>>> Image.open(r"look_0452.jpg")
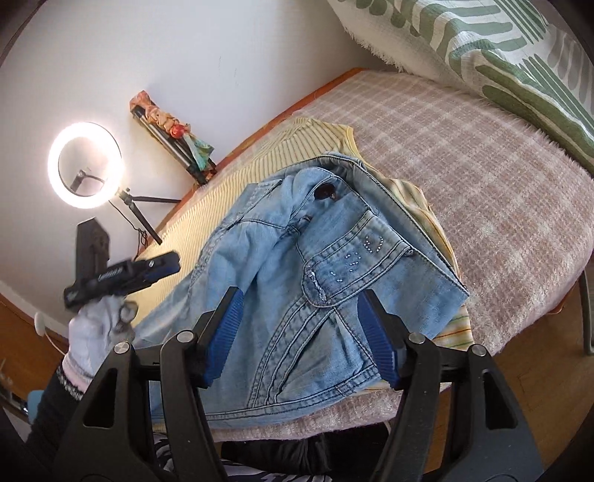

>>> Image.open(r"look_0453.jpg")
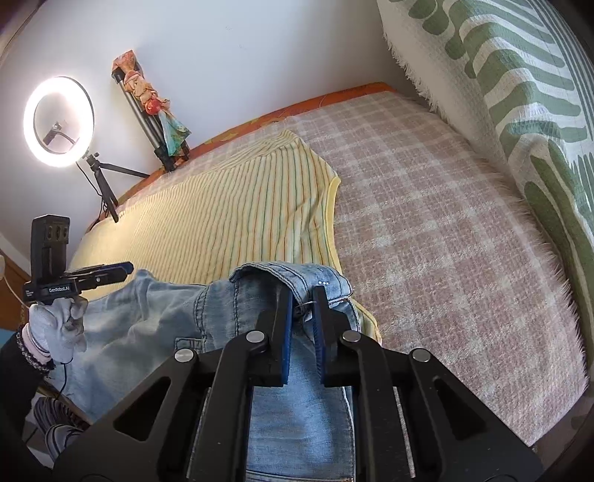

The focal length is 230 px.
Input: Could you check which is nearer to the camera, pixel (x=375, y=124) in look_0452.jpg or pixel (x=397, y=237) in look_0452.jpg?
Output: pixel (x=397, y=237) in look_0452.jpg
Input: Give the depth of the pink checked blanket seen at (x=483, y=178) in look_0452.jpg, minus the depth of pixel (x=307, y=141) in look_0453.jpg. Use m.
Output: -0.168 metres
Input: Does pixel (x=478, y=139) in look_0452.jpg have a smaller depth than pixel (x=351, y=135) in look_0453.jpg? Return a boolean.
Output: true
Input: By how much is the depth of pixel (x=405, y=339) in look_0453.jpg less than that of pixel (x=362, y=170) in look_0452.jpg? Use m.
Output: 0.067 metres
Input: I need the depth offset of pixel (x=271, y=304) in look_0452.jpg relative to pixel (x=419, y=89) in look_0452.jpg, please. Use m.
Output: -0.084 metres
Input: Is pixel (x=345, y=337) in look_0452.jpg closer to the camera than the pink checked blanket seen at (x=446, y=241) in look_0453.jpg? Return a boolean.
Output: true
